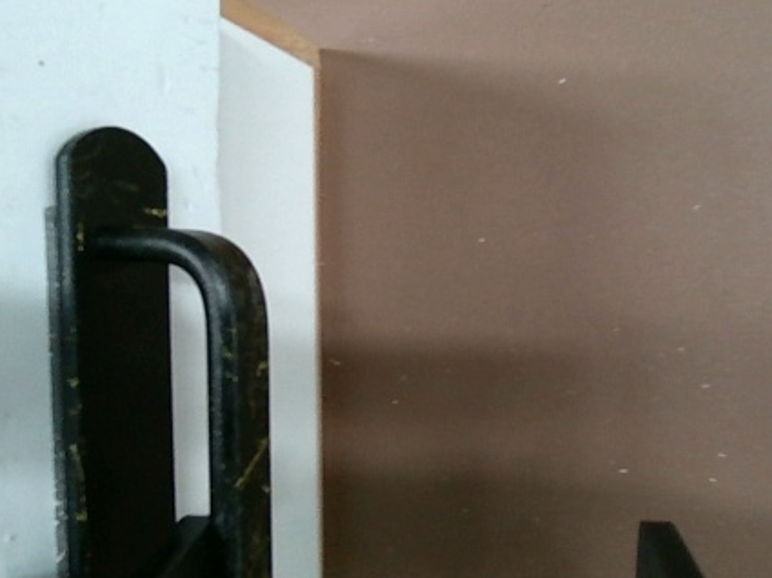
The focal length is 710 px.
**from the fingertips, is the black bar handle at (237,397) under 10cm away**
Yep

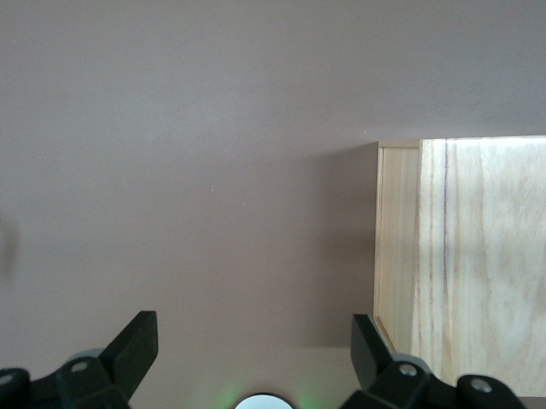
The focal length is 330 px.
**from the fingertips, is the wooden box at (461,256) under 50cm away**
Yep

